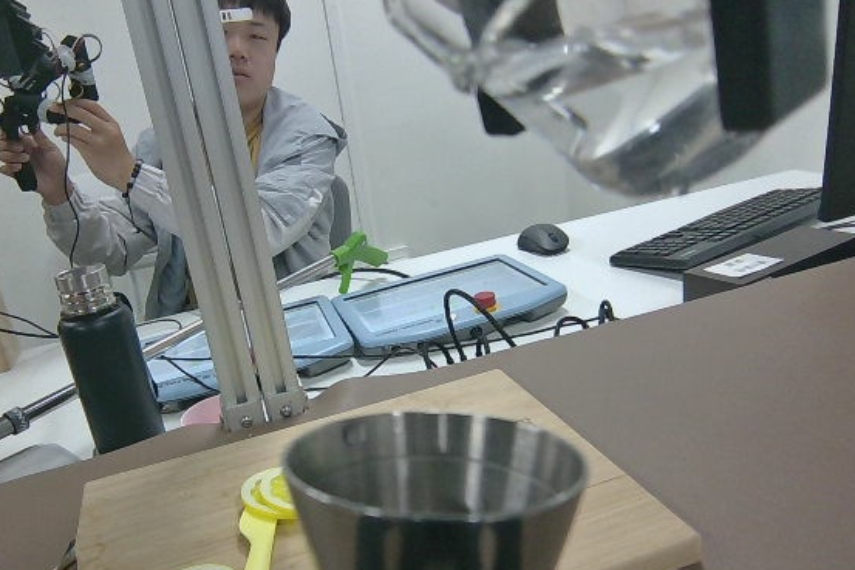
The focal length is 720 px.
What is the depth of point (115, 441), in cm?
71.4
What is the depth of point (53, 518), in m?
0.513
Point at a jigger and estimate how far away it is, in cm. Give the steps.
Location: (415, 553)
Opposite edges: (311, 549), (560, 549)
Size in the image = 560 − 311 = 249 px
Physical size ≈ 4.2 cm
Distance from the camera = focal length × physical size ÷ size in the image = 720 × 4.2 ÷ 249 = 12.1 cm
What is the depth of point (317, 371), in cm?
90.6
